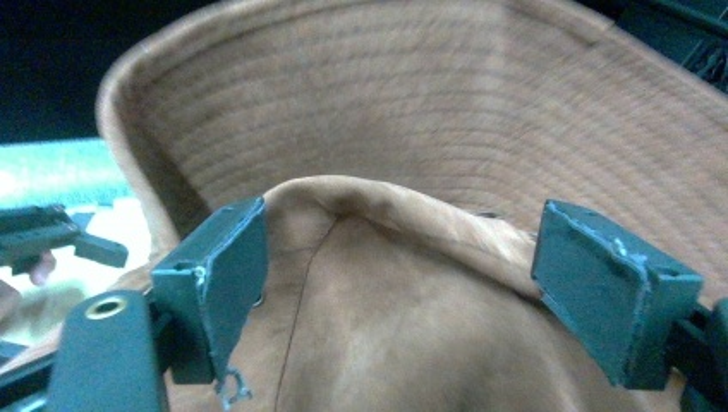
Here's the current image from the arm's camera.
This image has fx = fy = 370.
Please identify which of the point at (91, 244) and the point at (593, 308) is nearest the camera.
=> Should be the point at (593, 308).
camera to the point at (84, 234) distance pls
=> I'd say 31.4 centimeters.
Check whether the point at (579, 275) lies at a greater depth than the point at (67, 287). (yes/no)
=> No
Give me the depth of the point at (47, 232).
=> Roughly 29.2 centimeters from the viewpoint.
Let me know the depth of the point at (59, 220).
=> Roughly 30.7 centimeters.
